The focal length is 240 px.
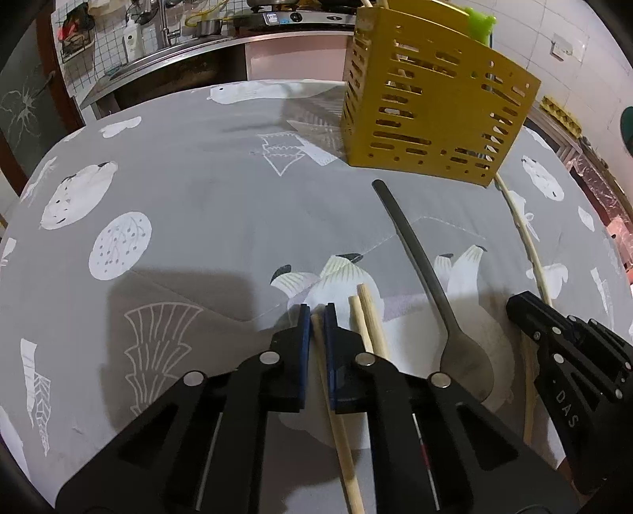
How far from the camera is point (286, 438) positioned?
0.292ft

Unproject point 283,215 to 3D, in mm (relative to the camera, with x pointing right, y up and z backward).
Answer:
(-21, 24, -156)

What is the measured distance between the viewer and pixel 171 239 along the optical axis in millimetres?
140

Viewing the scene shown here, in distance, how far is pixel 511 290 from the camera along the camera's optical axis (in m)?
0.136

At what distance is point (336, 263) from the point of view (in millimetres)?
140

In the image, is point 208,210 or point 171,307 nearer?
point 171,307

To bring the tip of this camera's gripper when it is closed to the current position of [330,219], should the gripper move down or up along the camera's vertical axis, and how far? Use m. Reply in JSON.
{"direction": "up", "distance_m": 0.056}

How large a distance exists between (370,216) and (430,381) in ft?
0.382

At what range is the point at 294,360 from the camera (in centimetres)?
8.0

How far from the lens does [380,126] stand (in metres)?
0.159

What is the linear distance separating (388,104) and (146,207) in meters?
0.192

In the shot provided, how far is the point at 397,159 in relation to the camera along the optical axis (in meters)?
0.184

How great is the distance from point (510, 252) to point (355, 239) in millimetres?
136

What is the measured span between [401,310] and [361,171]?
112 millimetres

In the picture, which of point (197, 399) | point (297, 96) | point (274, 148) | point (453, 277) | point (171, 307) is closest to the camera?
point (197, 399)

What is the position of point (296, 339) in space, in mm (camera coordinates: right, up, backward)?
(-8, -34, -92)

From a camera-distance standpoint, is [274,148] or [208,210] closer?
[208,210]

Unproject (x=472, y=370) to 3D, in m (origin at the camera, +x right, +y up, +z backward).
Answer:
(0.088, -0.067, -0.106)

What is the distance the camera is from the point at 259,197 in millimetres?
162

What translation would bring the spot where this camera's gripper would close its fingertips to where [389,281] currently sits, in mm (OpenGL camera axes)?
(43, 18, -6)

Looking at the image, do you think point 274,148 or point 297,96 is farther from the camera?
point 297,96

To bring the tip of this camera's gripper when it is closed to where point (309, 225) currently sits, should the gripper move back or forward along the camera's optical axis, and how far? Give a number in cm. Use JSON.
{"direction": "forward", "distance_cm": 2.2}

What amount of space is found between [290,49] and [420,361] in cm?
111.9

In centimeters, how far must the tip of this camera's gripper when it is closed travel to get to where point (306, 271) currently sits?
2.5

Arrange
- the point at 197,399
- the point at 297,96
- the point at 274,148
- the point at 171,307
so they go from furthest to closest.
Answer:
the point at 297,96, the point at 274,148, the point at 171,307, the point at 197,399

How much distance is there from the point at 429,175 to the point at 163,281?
21.9 centimetres

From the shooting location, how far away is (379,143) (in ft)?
0.564
